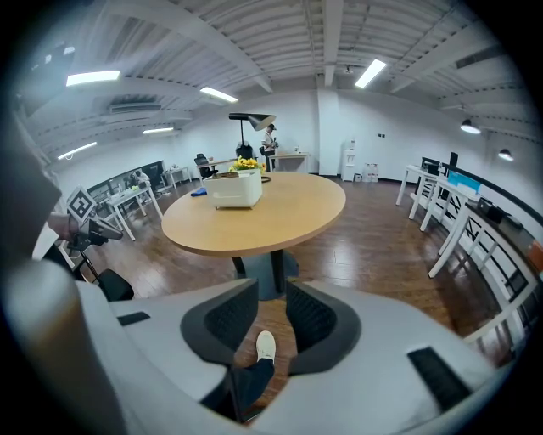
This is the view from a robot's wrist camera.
- estimated depth of the surface at column 354, row 142: 256 cm
- the surface at column 301, row 215 range from camera: 40 cm
- est. distance the surface at column 301, row 215 to the wood floor at column 355, row 246: 109 cm
- lens-to-wood floor at column 355, row 246 distance: 113 cm
- nearer to lens (the surface at column 316, row 262 / the surface at column 217, row 159): the surface at column 316, row 262
- the surface at column 339, row 197 depth estimate: 49 cm
- sensor-to-surface at column 276, row 307 distance: 76 cm
- direct distance the surface at column 354, row 142–the surface at column 190, row 114: 554 cm
